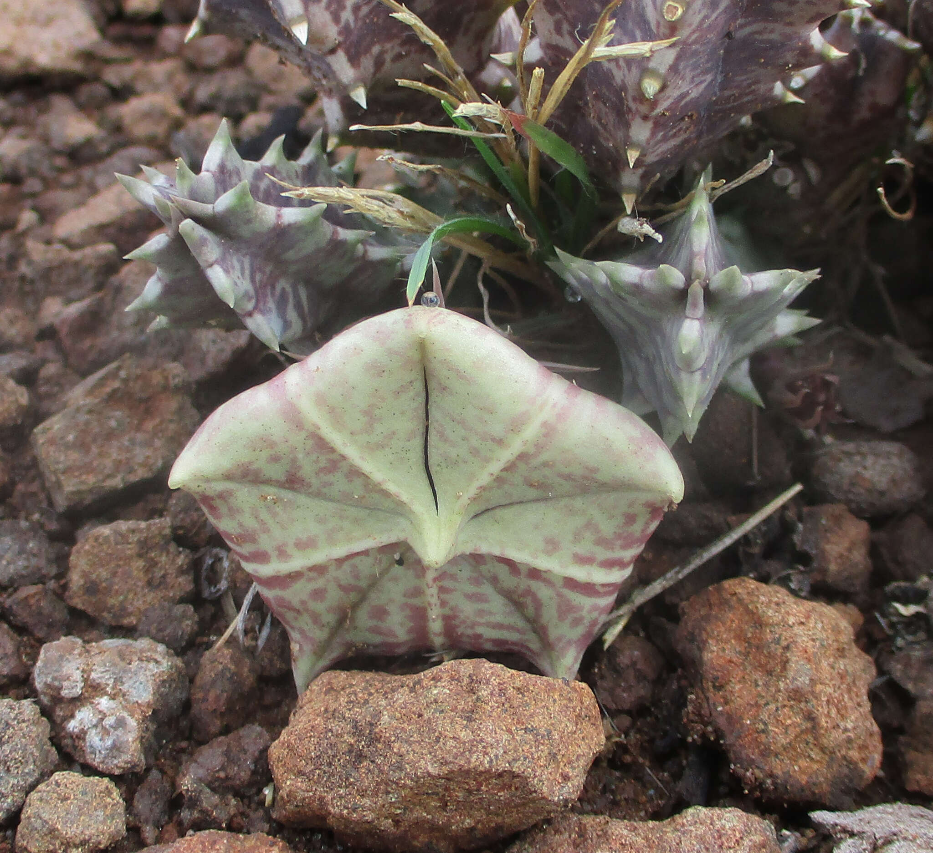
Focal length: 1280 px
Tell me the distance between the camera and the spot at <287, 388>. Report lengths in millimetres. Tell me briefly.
It's roughly 119 millimeters from the lens.
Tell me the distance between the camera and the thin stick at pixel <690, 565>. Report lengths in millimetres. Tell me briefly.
It's roughly 149 millimeters from the lens.
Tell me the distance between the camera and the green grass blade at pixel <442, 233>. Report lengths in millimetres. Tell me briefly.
It's roughly 129 millimeters from the lens.
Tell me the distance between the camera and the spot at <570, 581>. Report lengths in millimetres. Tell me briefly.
It's roughly 128 millimeters from the lens.
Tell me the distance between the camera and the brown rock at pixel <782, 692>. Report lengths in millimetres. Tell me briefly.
It's roughly 133 millimeters from the lens.
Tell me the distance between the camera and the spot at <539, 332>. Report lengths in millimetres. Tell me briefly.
It's roughly 145 millimeters from the lens.
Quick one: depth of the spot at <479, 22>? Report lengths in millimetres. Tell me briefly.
The spot at <479, 22> sits about 139 millimeters away.
